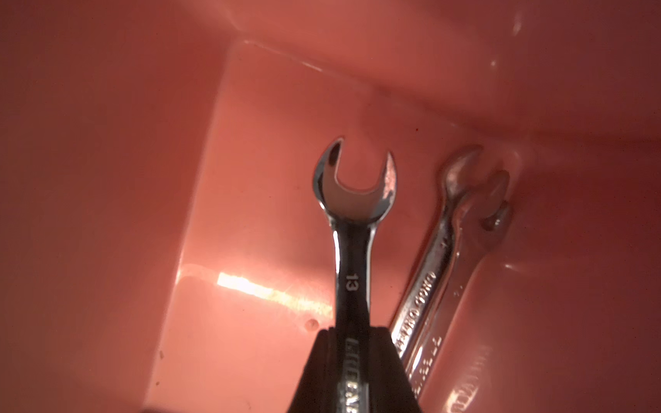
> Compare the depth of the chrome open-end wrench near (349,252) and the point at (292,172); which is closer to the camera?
The chrome open-end wrench near (349,252)
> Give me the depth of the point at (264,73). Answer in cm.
Approx. 10.1 centimetres
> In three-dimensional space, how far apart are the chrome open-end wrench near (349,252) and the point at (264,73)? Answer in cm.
Approx. 7.1 centimetres
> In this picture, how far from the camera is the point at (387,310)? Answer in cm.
Approx. 12.7 centimetres
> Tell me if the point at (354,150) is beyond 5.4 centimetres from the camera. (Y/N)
Y
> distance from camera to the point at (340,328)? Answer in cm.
Approx. 8.1 centimetres
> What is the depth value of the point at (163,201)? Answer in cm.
Approx. 9.6 centimetres
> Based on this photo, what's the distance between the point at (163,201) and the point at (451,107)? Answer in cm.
Approx. 11.7 centimetres
